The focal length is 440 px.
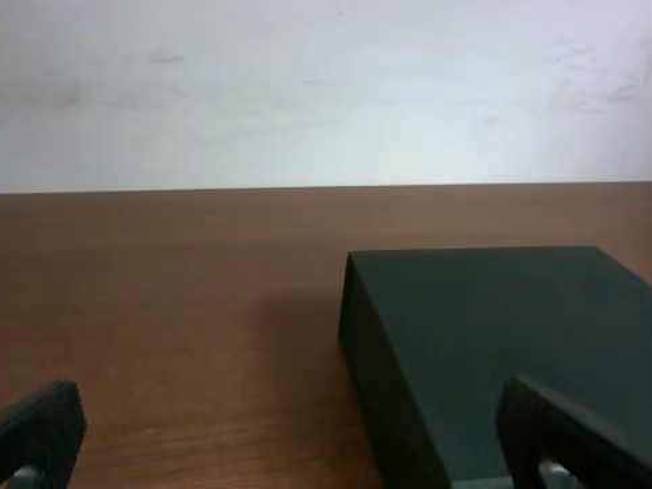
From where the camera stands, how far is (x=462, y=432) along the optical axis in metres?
0.20

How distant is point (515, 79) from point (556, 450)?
2.138 feet

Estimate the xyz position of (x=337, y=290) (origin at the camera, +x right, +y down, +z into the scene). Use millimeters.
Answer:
(10, 44, 426)

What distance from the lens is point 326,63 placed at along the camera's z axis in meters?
0.56

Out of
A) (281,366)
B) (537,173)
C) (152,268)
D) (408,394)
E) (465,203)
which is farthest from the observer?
(537,173)

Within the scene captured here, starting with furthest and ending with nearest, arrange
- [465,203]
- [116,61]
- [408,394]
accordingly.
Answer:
[465,203]
[116,61]
[408,394]

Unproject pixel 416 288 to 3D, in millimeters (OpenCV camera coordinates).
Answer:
(58, 29, 292)

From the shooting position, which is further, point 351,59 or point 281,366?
point 351,59

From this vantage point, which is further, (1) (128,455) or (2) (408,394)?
(1) (128,455)

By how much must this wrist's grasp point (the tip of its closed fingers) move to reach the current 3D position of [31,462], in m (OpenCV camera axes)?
(-0.045, 0.005, -0.020)

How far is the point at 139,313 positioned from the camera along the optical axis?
0.37 metres

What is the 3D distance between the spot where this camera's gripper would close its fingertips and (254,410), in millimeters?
219

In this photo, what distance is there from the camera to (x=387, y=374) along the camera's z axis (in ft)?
0.81

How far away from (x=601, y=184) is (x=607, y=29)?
239mm

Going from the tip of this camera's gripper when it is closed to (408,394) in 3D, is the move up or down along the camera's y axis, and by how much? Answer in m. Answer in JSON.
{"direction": "down", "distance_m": 0.039}

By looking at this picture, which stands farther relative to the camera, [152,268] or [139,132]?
[139,132]

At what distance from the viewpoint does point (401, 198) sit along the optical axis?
62.9cm

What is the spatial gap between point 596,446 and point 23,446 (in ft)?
0.30

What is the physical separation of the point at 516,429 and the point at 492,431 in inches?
4.78

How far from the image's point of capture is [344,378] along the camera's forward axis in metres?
0.33

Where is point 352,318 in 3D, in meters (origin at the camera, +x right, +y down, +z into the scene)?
(0.019, 0.054, 0.324)

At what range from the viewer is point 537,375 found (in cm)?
23.1

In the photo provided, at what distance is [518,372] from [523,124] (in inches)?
21.08

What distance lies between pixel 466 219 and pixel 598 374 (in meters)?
0.37

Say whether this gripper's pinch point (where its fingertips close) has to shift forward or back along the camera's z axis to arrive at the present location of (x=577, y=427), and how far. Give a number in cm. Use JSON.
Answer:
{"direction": "back", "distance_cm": 2.1}

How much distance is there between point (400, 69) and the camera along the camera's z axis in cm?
58.7

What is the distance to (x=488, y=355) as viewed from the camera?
24.1cm
